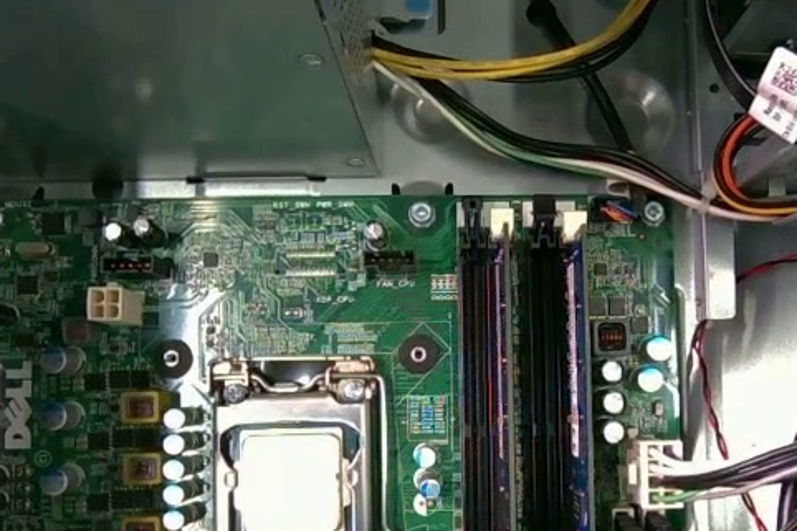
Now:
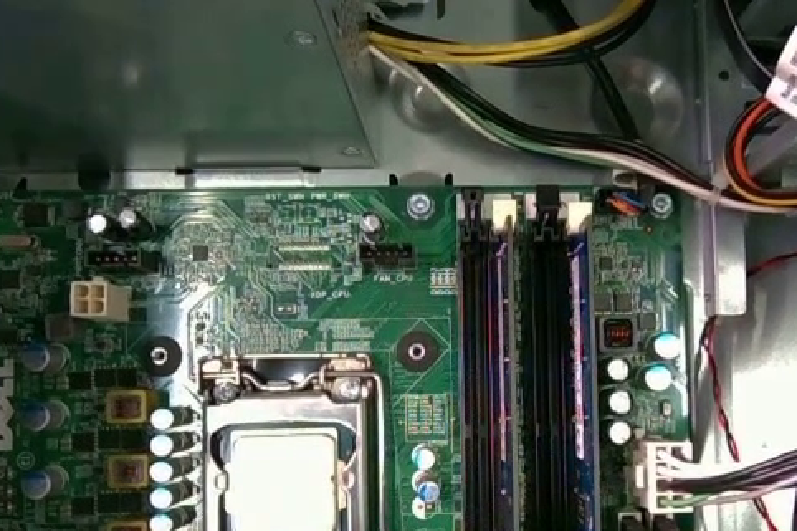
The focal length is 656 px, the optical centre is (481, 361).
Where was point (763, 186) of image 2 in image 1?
[750, 195]
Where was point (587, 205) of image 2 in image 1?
[582, 214]
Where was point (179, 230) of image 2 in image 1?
[190, 238]
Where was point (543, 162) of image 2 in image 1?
[539, 173]
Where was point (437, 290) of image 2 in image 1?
[438, 295]
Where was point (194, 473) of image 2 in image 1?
[204, 471]
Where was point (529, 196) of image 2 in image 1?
[527, 204]
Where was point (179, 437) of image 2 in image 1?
[190, 436]
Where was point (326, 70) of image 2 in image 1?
[333, 88]
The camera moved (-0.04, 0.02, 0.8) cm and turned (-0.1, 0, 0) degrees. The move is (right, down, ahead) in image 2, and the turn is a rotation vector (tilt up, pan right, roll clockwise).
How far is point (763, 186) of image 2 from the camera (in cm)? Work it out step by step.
Same point in image 1: (750, 195)
Lens distortion: small
Corrected for the turn = (750, 195) rotated by (0.1, 0, 0) degrees = (750, 194)
Disparity in x = 750 − 763 = -13 px
Pixels from centre = 750 − 481 = 269 px
Depth = (focal length × move right − pixels from centre × move ahead) / disparity = (656 × (-0.04) − 269 × 0.8) / (-13) = (-26.24 − 215.2) / (-13) = -241.44 / (-13) = 18.6 cm
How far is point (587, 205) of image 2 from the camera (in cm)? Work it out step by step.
Same point in image 1: (582, 214)
Lens distortion: small
Corrected for the turn = (582, 214) rotated by (0.1, 0, 0) degrees = (582, 213)
Disparity in y = 213 − 205 = 8 px, too small to triangulate
Estimated depth ≈ 17.7 cm
